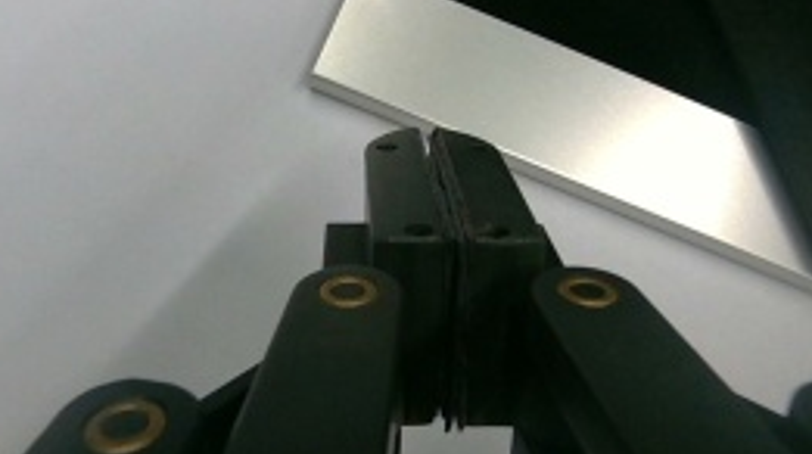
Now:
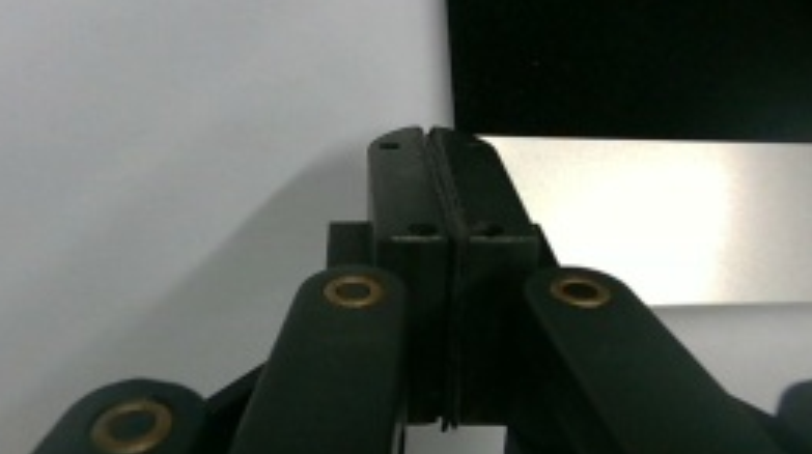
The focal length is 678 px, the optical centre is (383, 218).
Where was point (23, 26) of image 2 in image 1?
out of view
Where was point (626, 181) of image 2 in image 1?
hidden
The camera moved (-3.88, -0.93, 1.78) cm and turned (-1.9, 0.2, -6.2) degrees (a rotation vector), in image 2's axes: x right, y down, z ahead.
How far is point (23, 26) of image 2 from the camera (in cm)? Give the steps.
Same point in image 1: out of view, so can't triangulate
Estimated depth ~ 10.7 cm
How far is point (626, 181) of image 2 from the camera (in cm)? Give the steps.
Same point in image 1: hidden, so can't triangulate
Estimated depth ~ 10.8 cm
